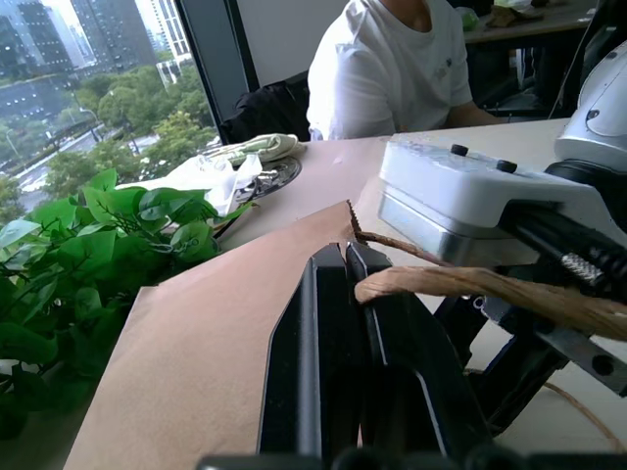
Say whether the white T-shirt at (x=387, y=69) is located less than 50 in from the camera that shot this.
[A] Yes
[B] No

[A]

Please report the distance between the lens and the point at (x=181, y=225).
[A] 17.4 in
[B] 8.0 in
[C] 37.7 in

[A]

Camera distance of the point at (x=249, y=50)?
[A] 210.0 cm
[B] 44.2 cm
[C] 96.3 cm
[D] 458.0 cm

[C]

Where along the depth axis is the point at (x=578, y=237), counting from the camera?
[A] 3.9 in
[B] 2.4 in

[A]

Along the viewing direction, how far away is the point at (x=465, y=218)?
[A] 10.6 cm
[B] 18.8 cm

[A]

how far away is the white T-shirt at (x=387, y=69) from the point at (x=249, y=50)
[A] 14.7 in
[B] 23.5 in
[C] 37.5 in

[A]

